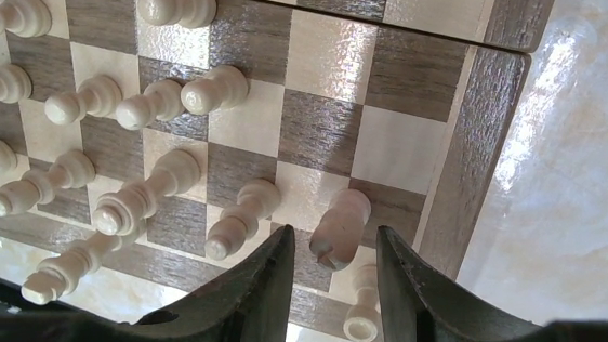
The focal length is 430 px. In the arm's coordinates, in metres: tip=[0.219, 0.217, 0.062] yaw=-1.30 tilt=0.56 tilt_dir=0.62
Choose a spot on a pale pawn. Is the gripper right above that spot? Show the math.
Pale pawn: at (222, 88)
Going straight down, the gripper lands at: (335, 236)
Gap right in the picture ~ -0.042 m
Gap up in the picture ~ 0.049 m
Picture right, in the arm's axes = (cos(yaw), sin(yaw)) = (cos(-1.30), sin(-1.30)) = (0.267, -0.964)
Picture up, in the arm's axes = (-sin(yaw), cos(yaw)) = (0.964, 0.267)
Move = gap right * picture right + gap up * picture up = -0.042 * (0.267, -0.964) + 0.049 * (0.964, 0.267) = (0.036, 0.054) m
Target = tip + move = (0.219, 0.217) + (0.036, 0.054) = (0.255, 0.271) m
Length of the move = sqrt(0.036**2 + 0.054**2) = 0.065 m
Lined up (within 0.02 m)? 0.065 >= 0.02, so no
